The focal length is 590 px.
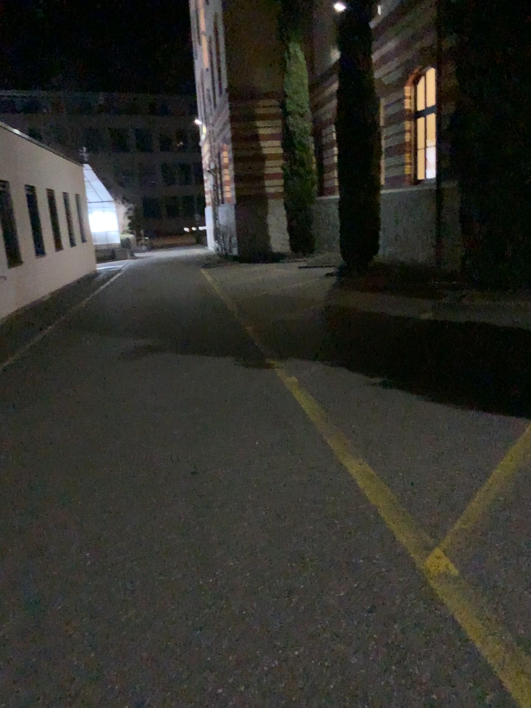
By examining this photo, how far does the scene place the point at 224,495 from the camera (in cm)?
332

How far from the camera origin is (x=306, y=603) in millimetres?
2342

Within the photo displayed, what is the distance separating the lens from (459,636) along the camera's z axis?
2.07 metres

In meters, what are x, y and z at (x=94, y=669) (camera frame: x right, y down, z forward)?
(-0.61, 1.15, 2.09)

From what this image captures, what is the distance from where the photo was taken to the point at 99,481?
3.65 m

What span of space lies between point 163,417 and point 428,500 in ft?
7.77

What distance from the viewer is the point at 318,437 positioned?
4.05 meters

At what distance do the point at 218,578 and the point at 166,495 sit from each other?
0.92 metres

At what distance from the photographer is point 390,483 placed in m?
3.27

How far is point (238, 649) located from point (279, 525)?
33.8 inches

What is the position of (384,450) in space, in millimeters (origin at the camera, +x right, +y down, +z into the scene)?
(761, 662, 3727)

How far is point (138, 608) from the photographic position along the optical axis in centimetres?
241

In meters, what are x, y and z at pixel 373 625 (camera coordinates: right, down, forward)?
(0.41, 1.04, 2.19)

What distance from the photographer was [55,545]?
296 centimetres

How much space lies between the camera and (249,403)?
488 cm

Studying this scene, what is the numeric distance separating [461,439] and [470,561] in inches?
54.2

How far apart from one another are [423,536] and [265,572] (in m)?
0.77
